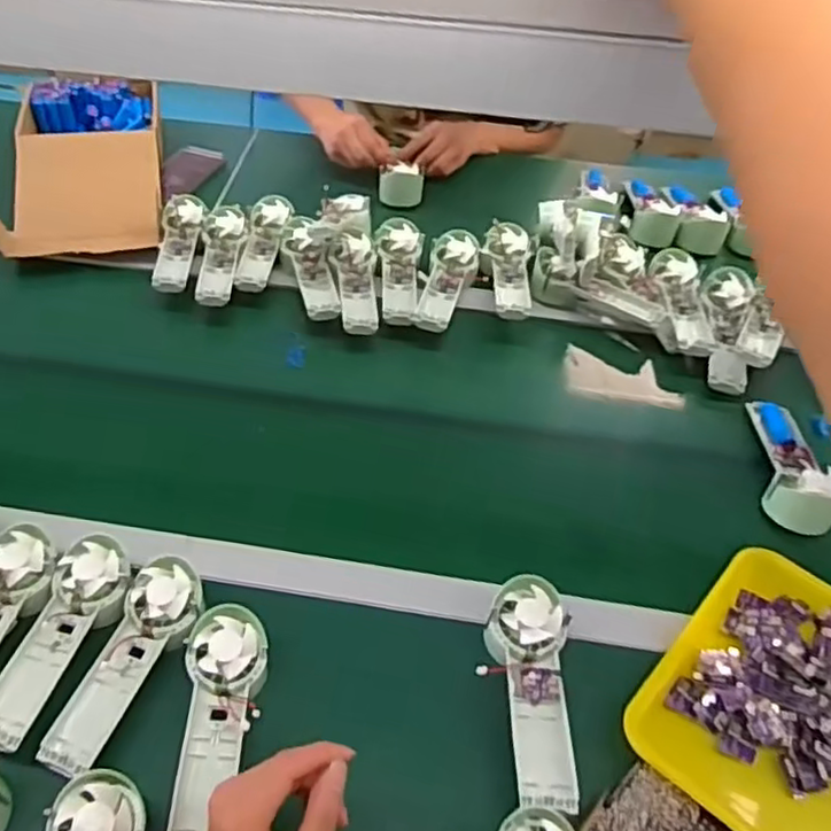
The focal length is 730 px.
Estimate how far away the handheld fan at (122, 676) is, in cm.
57.9
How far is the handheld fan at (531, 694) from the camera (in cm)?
57.6
